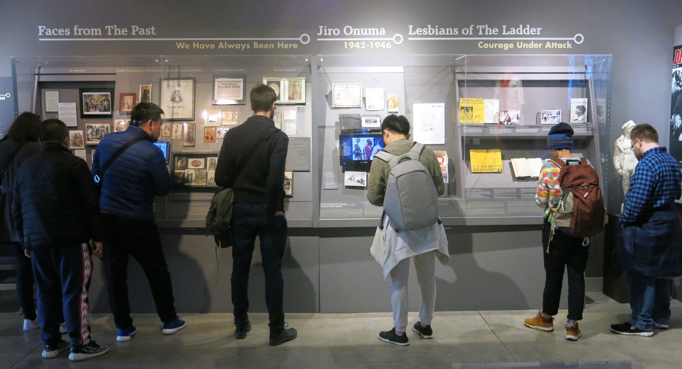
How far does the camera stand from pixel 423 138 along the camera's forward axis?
415 centimetres

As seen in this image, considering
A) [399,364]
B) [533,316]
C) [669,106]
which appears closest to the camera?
[399,364]

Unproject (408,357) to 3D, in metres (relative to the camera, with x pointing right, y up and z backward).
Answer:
(0.46, -1.19, -3.15)

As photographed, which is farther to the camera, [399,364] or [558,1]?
[558,1]

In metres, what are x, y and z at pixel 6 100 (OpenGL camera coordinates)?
(-3.31, 0.84, -4.54)

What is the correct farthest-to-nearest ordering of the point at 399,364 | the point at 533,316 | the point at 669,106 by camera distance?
the point at 669,106
the point at 533,316
the point at 399,364

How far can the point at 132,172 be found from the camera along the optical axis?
331cm

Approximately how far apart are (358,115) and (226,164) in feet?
4.43

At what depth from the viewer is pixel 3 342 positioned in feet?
11.3

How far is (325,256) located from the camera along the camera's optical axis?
3977 mm

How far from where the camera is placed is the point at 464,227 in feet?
13.2

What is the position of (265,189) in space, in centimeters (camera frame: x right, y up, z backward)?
(-54, -3, -327)

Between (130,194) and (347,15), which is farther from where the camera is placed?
(347,15)

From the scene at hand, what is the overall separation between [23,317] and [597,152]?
528cm

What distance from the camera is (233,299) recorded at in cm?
346

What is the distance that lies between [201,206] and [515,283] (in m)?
2.84

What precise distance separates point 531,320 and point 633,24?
3189 mm

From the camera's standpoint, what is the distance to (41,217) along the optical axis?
2.94m

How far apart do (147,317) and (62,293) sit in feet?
3.14

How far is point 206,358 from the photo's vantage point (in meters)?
3.17

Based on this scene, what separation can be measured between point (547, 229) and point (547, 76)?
161cm

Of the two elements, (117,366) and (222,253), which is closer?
(117,366)

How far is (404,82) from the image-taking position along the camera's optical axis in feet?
13.7
